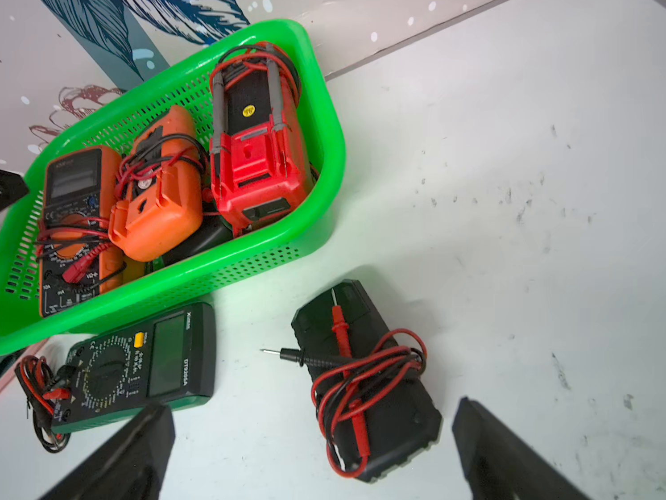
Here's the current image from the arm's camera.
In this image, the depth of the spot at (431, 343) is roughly 9 inches.
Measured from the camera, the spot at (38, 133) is 17 inches away.
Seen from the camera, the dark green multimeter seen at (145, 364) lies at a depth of 10 inches.
